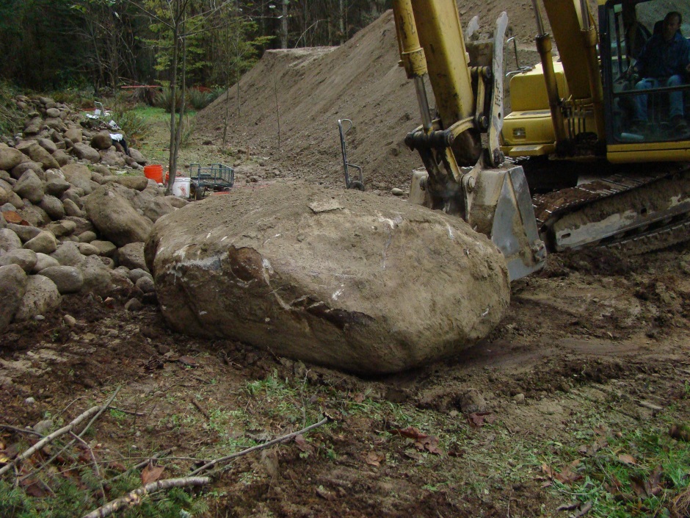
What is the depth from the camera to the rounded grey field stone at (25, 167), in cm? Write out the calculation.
Opposite edges: (10, 171), (44, 171)
Real span parallel to the image plane ~ 36.9 cm
Apparent span = 44 - 10 = 34 px
Focal length ~ 650 px
Distance = focal length * real span / apparent span = 650 * 36.9 / 34 = 705.4 cm
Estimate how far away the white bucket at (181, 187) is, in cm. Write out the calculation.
Opposite edges: (181, 176), (181, 198)
Real span parallel to the image plane ~ 29.5 cm
Apparent span = 198 - 176 = 22 px
Distance = focal length * real span / apparent span = 650 * 29.5 / 22 = 871.6 cm
